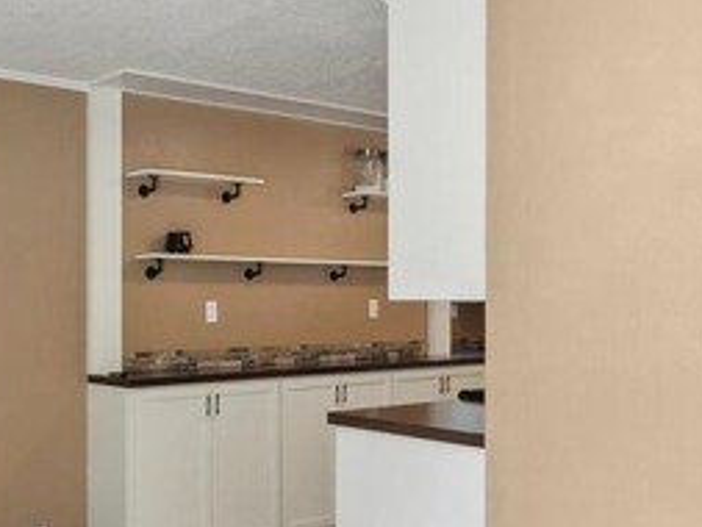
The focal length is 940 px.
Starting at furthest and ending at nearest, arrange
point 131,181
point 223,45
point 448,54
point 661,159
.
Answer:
point 131,181 > point 223,45 > point 448,54 > point 661,159

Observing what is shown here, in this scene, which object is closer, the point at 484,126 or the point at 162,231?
the point at 484,126

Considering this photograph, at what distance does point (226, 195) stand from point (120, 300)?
0.94 meters

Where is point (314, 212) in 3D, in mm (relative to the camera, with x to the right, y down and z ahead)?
(-238, -303, 5750)

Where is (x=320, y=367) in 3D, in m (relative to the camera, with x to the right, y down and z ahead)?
(-0.18, 0.56, 5.07)

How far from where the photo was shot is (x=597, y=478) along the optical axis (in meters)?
2.66

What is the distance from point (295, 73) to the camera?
4537 mm

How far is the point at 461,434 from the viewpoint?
9.78 feet

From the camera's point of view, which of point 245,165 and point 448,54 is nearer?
point 448,54

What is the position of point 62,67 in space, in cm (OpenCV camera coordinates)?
(-131, -90, 417)

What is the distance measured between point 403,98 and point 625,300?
0.99 meters

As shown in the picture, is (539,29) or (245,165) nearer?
(539,29)

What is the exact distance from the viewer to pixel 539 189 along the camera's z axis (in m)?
2.82

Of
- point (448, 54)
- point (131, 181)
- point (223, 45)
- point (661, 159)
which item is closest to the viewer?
point (661, 159)

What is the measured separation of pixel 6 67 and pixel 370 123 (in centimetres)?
242

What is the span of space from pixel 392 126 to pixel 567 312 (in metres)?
0.88

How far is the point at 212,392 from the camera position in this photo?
14.8ft

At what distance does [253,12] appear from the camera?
3.57m

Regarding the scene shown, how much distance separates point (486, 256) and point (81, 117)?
2.40m

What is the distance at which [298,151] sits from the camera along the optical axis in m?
5.66

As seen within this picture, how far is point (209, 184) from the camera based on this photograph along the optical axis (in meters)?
5.13

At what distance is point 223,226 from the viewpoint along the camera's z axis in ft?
17.1

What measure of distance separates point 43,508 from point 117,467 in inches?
17.1
